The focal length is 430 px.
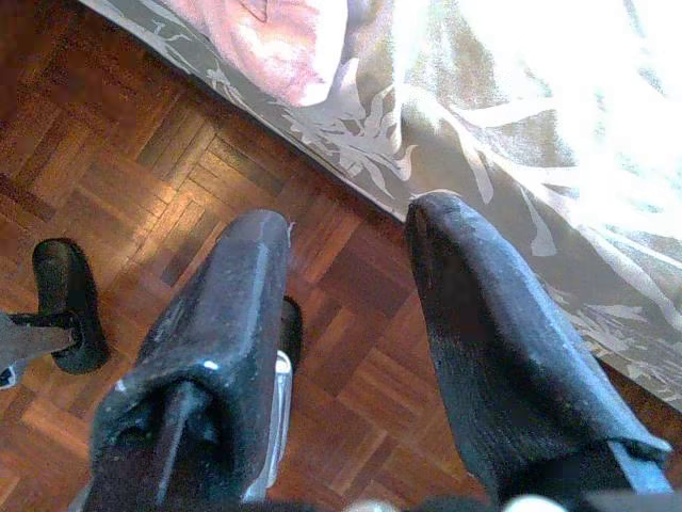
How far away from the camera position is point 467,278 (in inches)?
2.71

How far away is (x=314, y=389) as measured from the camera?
0.68m

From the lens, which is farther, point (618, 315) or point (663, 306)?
point (618, 315)

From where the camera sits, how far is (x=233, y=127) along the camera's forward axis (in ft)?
2.12

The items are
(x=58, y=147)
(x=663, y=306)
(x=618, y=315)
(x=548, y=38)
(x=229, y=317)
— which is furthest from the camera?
(x=58, y=147)

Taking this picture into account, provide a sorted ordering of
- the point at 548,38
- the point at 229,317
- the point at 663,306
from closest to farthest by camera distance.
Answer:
1. the point at 229,317
2. the point at 548,38
3. the point at 663,306

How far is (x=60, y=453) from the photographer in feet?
2.18

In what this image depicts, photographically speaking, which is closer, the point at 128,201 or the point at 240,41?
the point at 240,41

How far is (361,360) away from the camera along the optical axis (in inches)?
26.85

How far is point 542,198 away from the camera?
26.3cm

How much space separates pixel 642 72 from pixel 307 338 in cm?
54.5

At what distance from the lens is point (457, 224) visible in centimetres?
7.6

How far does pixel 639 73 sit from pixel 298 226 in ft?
1.59

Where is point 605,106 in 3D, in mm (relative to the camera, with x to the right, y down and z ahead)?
(152, -83, 244)

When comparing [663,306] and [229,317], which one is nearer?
[229,317]

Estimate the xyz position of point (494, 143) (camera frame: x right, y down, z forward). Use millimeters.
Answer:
(92, -64, 254)

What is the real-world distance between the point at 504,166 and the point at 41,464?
79.0cm

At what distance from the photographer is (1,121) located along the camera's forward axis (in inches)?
24.94

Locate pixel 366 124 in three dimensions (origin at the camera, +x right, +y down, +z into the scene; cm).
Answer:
(1.8, -8.7, 29.5)

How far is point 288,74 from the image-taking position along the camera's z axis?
9.62 inches

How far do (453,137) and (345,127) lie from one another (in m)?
0.09

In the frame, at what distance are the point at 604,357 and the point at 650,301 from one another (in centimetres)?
21.5

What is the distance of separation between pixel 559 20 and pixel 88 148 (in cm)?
64.5
